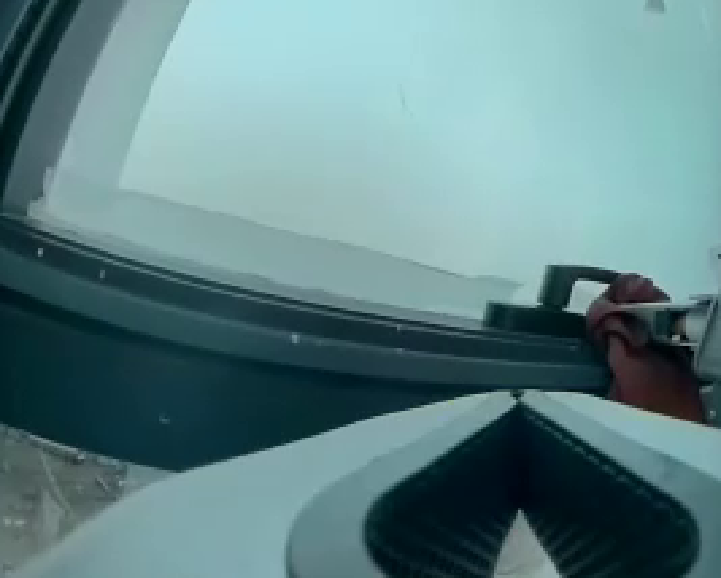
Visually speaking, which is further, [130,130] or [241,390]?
[130,130]

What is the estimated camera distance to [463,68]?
0.993 ft

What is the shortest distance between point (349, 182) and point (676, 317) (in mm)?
263

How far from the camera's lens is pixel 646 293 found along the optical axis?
289 millimetres

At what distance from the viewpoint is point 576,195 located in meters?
0.338

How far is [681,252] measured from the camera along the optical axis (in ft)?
1.249

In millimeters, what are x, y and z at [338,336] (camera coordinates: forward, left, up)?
(247, 13, -27)

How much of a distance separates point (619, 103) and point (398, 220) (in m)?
0.277

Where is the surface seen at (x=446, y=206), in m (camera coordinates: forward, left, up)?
(0.315, -0.066, 0.064)

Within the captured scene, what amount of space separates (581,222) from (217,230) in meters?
0.310

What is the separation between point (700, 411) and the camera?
0.237m

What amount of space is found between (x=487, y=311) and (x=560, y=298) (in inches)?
2.57

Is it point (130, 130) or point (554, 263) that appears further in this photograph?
point (554, 263)

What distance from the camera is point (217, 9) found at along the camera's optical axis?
266mm

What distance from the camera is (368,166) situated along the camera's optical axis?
30.1cm

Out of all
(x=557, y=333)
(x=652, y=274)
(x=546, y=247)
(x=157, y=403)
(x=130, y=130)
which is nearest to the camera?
(x=157, y=403)

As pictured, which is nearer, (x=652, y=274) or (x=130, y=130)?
(x=130, y=130)

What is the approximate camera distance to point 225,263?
0.293 meters

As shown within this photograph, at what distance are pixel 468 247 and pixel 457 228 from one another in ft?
0.060

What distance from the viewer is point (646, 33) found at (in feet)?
1.096

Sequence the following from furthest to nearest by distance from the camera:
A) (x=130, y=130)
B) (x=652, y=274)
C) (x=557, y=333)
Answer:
1. (x=652, y=274)
2. (x=557, y=333)
3. (x=130, y=130)

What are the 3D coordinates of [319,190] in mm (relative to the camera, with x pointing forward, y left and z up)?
(298, 31, 69)

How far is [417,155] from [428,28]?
0.111 m
